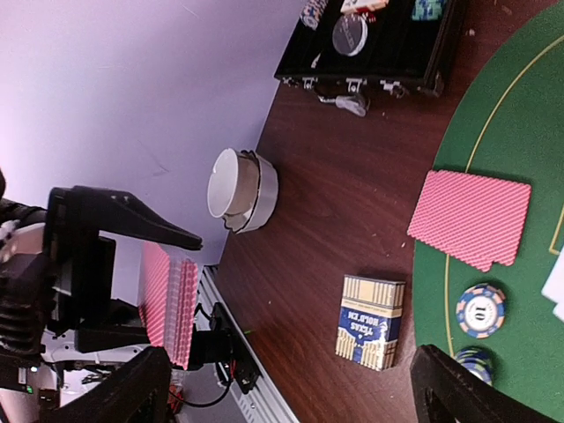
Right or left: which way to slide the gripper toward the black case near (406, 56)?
The black case? right.
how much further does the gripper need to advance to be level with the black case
252 millimeters more.
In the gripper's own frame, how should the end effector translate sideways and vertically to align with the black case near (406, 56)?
The gripper should go 125 millimeters to the right and 126 millimeters up.
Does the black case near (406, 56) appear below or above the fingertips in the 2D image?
In the 2D image, the black case near (406, 56) is above the fingertips.
